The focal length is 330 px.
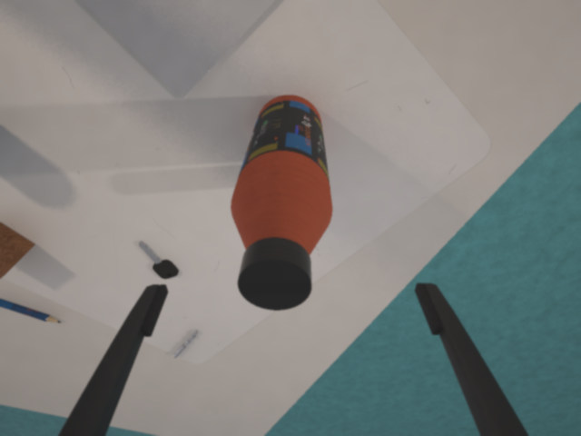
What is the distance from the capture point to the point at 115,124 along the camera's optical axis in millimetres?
274

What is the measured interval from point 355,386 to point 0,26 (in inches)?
99.12

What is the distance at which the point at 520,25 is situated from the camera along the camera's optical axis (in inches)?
8.85

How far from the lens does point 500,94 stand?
252 millimetres

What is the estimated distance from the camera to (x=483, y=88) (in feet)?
0.819

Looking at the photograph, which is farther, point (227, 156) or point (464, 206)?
point (464, 206)

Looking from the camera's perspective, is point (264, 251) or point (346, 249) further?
point (346, 249)

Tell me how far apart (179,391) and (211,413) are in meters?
0.087

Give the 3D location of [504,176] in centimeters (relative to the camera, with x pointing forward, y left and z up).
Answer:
(29.3, -19.0, 3.7)

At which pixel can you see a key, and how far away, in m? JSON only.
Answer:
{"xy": [160, 266], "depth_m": 0.365}

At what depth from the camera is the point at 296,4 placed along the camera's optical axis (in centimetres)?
22.1

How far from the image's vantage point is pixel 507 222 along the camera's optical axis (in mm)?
1426

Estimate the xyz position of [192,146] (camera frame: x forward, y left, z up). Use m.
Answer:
(0.283, 0.085, 0.061)

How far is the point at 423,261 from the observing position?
1.166 ft

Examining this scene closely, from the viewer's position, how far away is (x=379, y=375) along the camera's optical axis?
2.190 meters

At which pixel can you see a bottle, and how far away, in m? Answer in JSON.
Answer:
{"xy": [281, 203], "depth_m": 0.147}

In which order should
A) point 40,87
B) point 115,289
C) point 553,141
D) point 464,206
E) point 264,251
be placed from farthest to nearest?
1. point 553,141
2. point 115,289
3. point 464,206
4. point 40,87
5. point 264,251

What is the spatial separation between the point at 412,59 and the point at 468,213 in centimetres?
16.0

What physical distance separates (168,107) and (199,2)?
0.264 ft
